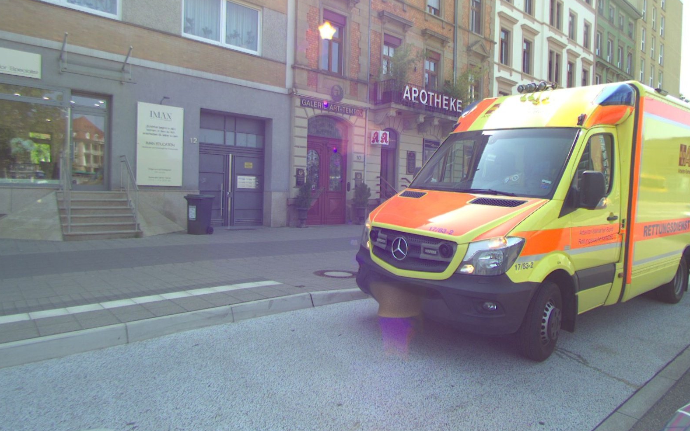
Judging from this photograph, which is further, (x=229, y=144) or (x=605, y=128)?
(x=229, y=144)

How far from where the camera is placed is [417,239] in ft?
13.3

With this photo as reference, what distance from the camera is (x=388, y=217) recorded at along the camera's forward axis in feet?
14.3

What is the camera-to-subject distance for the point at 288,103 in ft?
48.8

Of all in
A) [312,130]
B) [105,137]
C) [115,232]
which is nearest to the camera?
[115,232]

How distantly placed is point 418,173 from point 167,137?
9304 millimetres

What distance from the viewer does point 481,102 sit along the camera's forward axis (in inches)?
223

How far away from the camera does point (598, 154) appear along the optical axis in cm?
476

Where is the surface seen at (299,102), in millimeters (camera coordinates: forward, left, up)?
(14886, 1586, 3777)

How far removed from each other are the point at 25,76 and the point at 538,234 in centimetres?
1166

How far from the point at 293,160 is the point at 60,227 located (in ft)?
24.1

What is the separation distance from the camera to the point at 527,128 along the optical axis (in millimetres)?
4488

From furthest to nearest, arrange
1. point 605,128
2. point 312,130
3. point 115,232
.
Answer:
point 312,130 → point 115,232 → point 605,128

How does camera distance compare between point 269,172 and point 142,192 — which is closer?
point 142,192

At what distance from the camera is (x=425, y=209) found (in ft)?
13.6

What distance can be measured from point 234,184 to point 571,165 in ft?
38.7

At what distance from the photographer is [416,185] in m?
4.97

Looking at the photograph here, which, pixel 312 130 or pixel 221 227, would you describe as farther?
pixel 312 130

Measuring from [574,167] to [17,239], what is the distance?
10.3 meters

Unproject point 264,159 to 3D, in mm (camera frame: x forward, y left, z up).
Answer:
(14945, 2810, 1870)

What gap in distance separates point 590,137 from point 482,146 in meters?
1.35

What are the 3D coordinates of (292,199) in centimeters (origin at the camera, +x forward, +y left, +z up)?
(1493, 179, 54)

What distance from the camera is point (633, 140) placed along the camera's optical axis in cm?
461
